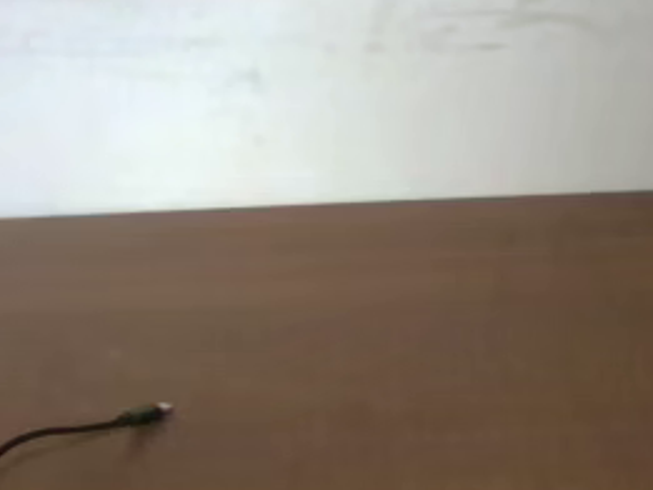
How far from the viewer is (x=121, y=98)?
610 millimetres

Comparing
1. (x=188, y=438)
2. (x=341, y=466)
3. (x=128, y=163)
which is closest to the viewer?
(x=341, y=466)

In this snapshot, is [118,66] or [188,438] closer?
[188,438]

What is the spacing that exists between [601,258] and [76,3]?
393 mm

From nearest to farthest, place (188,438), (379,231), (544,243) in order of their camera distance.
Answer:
(188,438)
(544,243)
(379,231)

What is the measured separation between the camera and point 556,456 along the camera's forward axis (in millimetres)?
352

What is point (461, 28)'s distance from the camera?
1.872ft

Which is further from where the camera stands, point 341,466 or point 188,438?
point 188,438

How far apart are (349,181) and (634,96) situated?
221 millimetres

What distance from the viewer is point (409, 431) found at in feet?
1.246

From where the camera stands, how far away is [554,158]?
0.606m

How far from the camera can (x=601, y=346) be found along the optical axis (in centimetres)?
42.7

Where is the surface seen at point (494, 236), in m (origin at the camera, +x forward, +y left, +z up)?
(0.560, -0.118, 0.006)

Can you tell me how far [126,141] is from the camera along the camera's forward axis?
2.049ft

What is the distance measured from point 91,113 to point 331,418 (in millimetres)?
333

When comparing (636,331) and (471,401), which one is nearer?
(471,401)

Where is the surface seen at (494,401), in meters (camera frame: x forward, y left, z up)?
(0.393, -0.084, -0.078)

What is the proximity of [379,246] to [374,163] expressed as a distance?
86mm

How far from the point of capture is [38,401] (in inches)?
17.03

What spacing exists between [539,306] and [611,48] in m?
0.215

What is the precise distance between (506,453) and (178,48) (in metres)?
0.376

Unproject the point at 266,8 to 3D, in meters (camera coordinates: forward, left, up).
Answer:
(0.574, 0.038, 0.161)

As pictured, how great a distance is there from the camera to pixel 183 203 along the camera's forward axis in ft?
2.113
